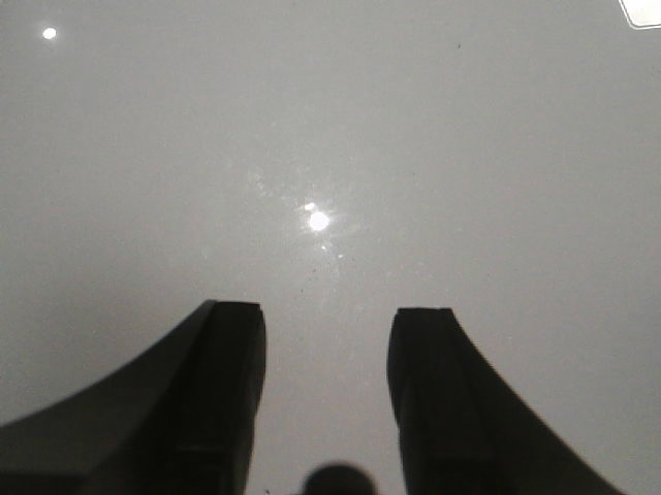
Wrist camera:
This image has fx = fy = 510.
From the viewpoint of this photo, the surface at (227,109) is 18.3 inches away.
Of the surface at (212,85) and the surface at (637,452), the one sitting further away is the surface at (212,85).
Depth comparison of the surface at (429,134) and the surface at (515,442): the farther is the surface at (429,134).
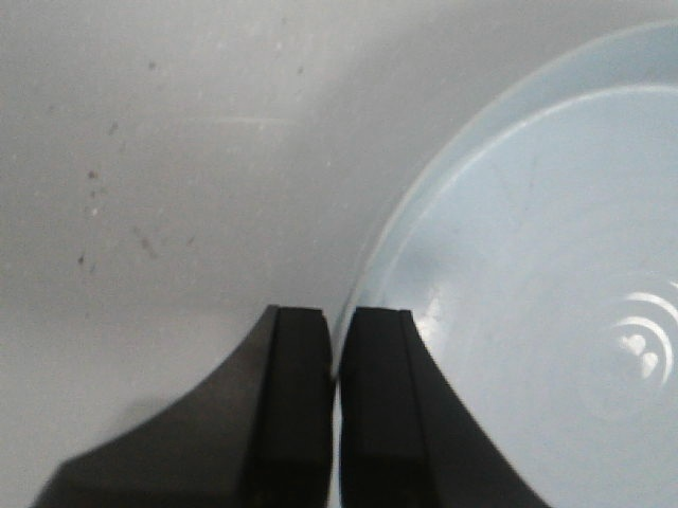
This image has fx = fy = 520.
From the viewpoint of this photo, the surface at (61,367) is 5.3 inches away.
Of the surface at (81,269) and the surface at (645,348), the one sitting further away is the surface at (645,348).
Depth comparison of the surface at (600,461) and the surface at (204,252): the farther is the surface at (600,461).
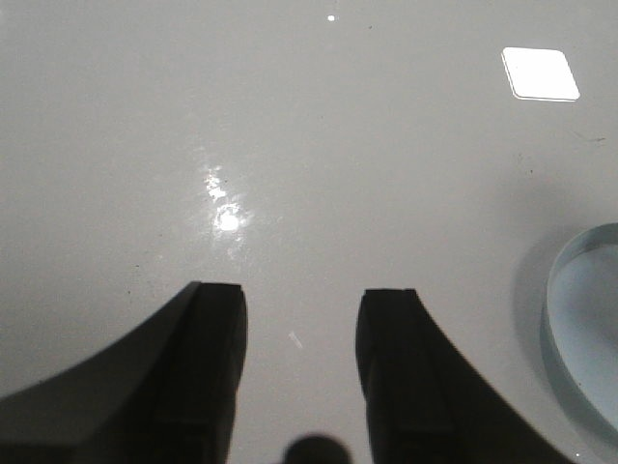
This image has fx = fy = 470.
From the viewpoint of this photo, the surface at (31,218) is 14.7 inches away.
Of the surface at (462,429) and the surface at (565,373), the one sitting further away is the surface at (565,373).
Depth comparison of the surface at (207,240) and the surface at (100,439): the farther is the surface at (207,240).
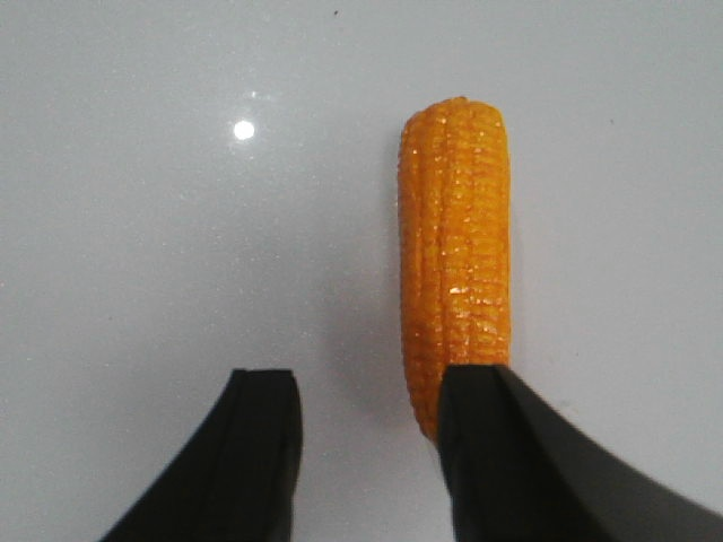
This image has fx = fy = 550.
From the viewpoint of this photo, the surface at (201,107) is 10.4 inches away.
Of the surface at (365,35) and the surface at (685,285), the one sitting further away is the surface at (365,35).
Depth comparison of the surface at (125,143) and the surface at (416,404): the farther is the surface at (125,143).
